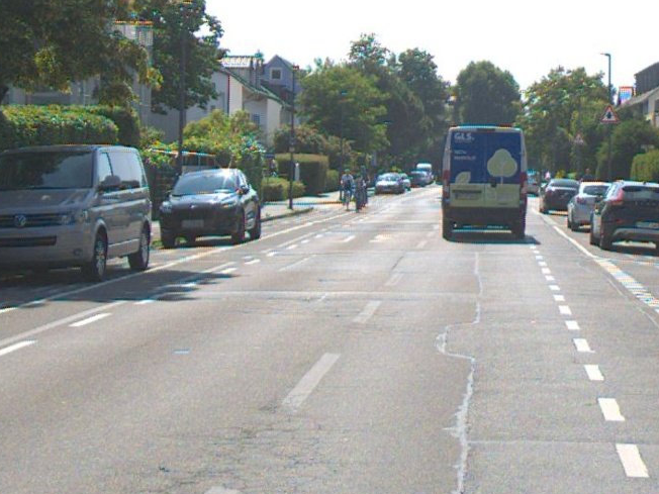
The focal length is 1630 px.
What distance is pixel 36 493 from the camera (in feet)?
25.9

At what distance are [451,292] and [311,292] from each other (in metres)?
1.77

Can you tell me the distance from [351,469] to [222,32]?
7220cm

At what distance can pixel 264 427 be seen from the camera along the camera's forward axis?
1003cm

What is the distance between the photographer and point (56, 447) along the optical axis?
9.19m

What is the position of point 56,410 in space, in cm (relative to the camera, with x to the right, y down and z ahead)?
(-174, 99, 1062)

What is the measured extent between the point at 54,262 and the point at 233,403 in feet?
42.4

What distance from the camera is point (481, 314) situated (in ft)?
57.9

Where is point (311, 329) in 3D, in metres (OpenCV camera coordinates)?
(-0.16, 0.75, 15.62)

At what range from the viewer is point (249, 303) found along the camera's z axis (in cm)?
1888

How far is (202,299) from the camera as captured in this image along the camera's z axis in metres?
19.9

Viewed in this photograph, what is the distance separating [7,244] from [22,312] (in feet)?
17.6

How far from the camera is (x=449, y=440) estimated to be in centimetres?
938

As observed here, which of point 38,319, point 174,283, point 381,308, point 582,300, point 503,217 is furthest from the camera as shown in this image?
point 503,217

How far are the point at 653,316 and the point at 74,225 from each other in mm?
8942

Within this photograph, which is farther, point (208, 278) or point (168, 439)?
point (208, 278)

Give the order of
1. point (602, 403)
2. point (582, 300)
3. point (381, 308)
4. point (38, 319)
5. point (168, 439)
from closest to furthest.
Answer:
point (168, 439) < point (602, 403) < point (38, 319) < point (381, 308) < point (582, 300)

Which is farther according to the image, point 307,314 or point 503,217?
point 503,217

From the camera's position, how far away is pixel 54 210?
23.3m

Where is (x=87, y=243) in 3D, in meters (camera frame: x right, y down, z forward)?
(-3.42, -0.05, 23.53)

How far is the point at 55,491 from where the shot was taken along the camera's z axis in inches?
308

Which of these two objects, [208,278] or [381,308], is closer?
[381,308]

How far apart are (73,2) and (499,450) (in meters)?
20.3
